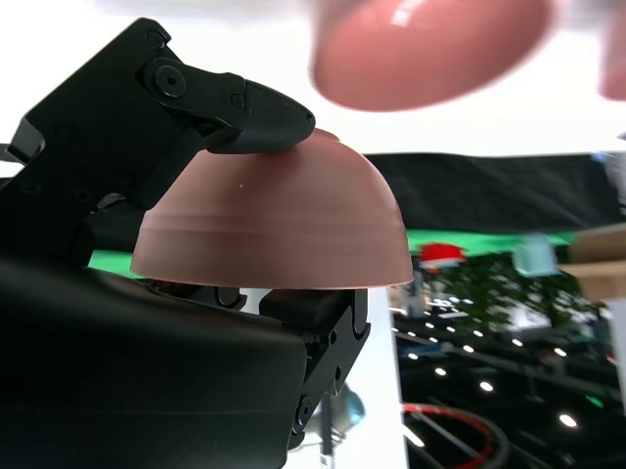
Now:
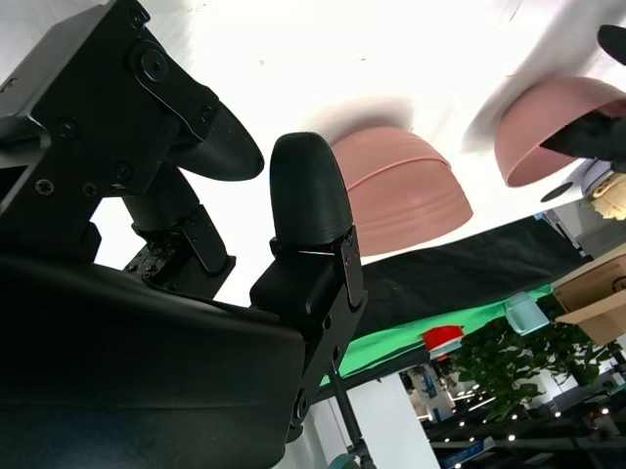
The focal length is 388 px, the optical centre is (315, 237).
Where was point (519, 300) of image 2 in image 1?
[535, 240]
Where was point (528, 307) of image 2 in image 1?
[540, 250]
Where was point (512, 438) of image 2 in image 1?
[466, 348]
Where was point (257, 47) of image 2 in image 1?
out of view
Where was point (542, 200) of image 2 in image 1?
[618, 137]
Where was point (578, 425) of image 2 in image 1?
[530, 355]
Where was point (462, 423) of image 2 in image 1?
[428, 324]
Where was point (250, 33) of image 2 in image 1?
out of view
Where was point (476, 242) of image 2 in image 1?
[516, 166]
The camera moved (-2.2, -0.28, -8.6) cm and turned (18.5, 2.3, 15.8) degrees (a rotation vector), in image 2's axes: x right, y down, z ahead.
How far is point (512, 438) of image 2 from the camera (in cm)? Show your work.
Match in image 1: (466, 348)
Lens distortion: small
Without the rotation = (466, 348) rotated by (-18.5, -2.3, -15.8) degrees = (514, 445)
Shift in y = 445 − 438 = 7 px, too small to triangulate
Depth ≈ 348.8 cm
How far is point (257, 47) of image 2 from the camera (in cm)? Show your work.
Match in image 1: out of view, so can't triangulate
Depth ≈ 21.9 cm
